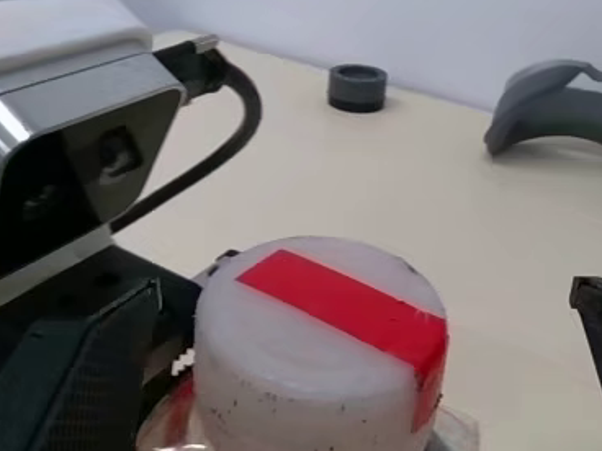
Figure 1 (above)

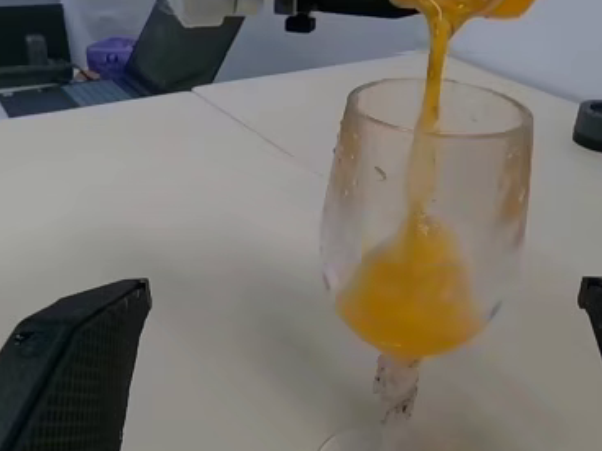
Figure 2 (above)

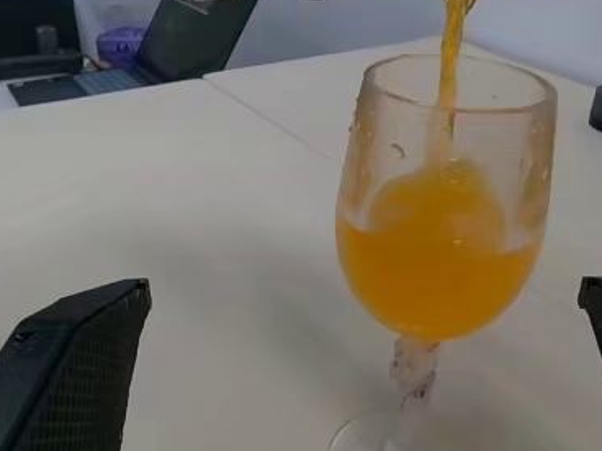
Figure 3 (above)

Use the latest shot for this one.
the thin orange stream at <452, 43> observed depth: 214 mm
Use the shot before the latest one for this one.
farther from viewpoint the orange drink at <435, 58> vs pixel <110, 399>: the orange drink at <435, 58>
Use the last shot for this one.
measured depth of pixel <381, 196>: 201 mm
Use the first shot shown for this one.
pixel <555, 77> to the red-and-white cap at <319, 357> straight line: 529 mm
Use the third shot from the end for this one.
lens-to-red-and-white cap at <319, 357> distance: 92 mm
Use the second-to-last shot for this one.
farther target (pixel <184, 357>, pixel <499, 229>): pixel <184, 357>
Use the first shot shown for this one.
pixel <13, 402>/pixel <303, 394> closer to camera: pixel <13, 402>
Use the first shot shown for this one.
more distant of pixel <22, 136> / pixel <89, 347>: pixel <22, 136>
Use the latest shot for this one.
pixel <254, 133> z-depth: 607 mm
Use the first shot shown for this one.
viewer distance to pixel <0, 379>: 69 mm
